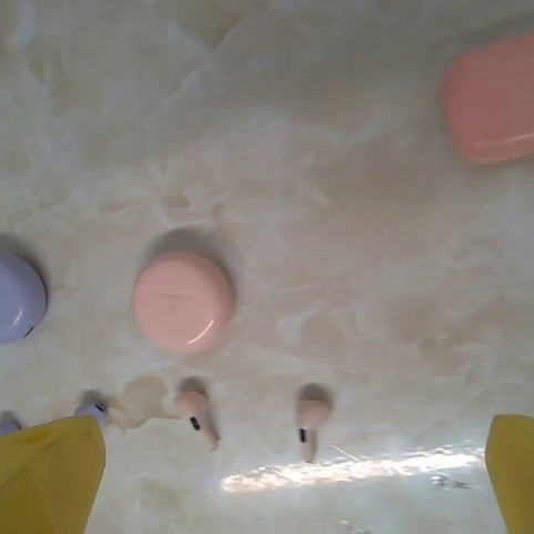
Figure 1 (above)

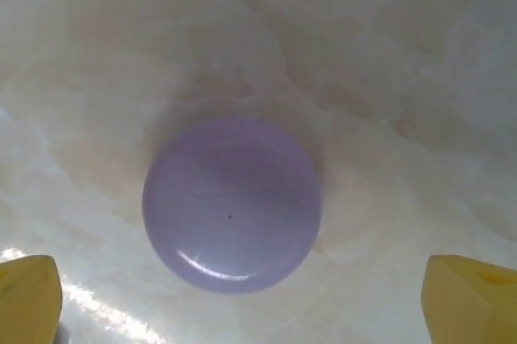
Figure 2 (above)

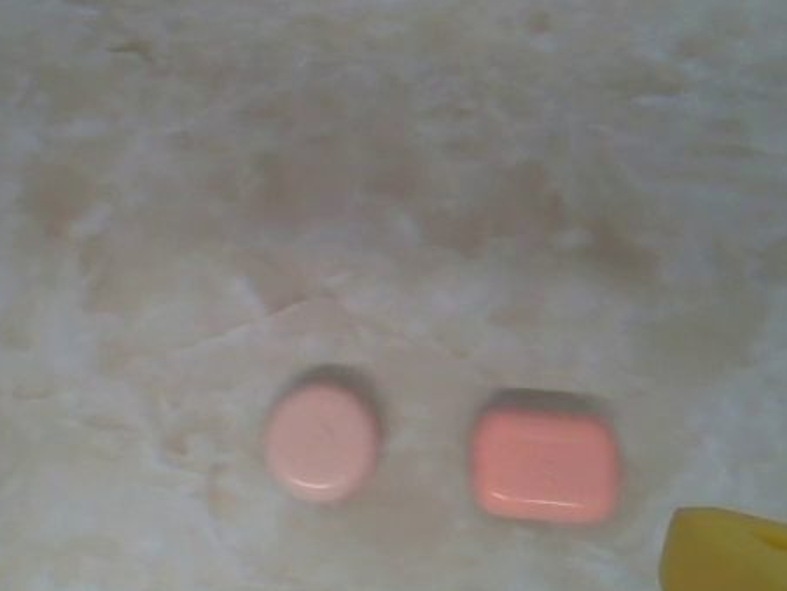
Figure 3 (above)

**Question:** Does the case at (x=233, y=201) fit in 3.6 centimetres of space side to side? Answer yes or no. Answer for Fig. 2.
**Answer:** No

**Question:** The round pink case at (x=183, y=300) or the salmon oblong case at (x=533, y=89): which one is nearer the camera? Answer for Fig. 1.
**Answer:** The salmon oblong case

